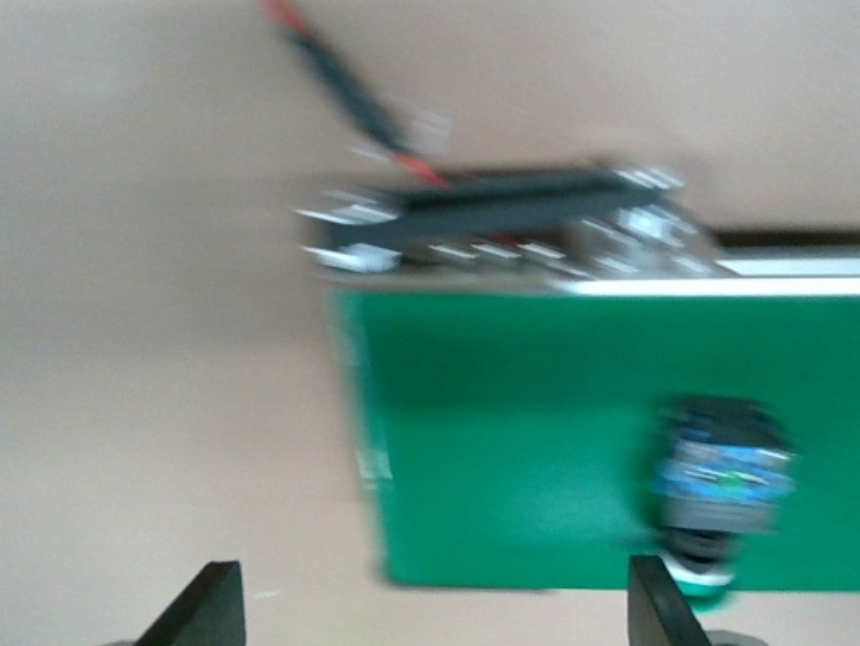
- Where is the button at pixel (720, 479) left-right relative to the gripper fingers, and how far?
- 9.7 cm right.
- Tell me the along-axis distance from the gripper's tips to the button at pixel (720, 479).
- Around 7.2 cm.
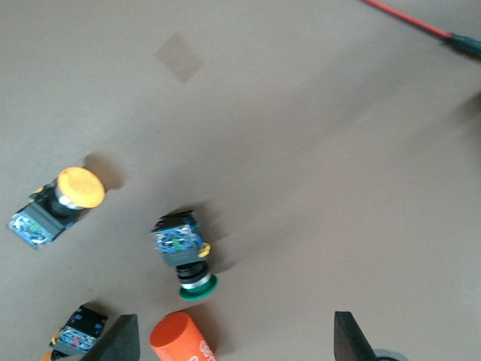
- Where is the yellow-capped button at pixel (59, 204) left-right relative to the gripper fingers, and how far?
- 15.5 cm left.
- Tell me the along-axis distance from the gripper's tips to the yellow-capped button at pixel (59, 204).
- Around 11.1 cm.
